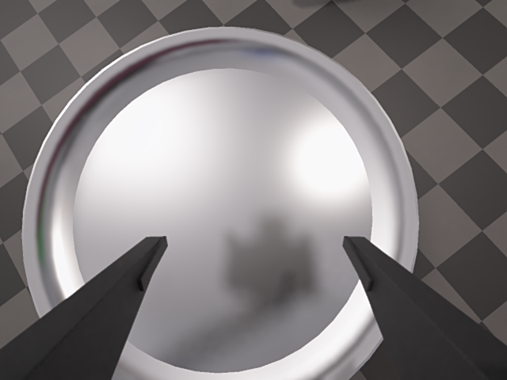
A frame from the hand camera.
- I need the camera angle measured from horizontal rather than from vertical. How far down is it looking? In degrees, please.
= 80
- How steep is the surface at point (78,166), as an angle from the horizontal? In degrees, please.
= 27
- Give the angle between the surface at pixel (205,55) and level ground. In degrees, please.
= 37
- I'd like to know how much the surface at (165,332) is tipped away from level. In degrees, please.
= 0
